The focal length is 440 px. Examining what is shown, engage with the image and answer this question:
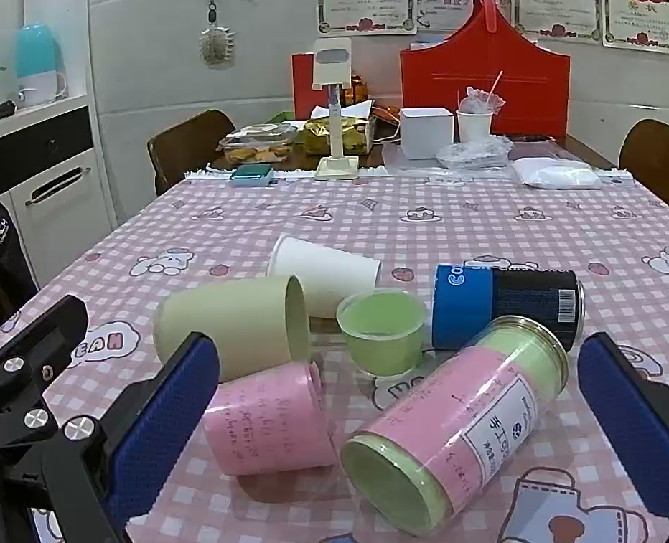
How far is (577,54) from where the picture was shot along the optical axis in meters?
0.950

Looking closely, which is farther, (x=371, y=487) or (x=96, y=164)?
(x=96, y=164)

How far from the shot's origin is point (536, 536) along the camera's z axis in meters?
0.182

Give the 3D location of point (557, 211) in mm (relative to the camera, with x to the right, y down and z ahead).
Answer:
(297, -76, 536)

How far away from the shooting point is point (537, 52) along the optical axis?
0.816 metres

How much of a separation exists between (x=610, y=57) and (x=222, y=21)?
43.35 inches

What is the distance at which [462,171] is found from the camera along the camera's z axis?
67.3cm

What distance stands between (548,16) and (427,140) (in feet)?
1.939

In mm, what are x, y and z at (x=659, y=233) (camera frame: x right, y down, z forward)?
(403, -36, 445)

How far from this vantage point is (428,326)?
30.3 centimetres

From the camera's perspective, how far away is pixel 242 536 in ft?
0.673

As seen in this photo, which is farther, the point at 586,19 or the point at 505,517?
the point at 586,19

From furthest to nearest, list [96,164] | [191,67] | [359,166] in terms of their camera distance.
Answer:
[96,164] > [191,67] > [359,166]

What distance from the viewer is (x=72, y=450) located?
0.225 ft

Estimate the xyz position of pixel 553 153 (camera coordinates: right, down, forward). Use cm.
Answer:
(42.1, -22.3, 75.7)

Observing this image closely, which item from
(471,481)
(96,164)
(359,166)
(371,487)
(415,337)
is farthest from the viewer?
(96,164)

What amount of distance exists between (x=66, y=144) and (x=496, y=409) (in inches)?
56.08

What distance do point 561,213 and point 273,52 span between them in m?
0.917

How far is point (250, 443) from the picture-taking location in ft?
0.715

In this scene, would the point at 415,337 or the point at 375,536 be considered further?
the point at 415,337

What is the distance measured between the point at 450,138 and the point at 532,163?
17.9cm

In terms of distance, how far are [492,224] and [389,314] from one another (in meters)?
0.265

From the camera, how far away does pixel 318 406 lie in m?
0.226
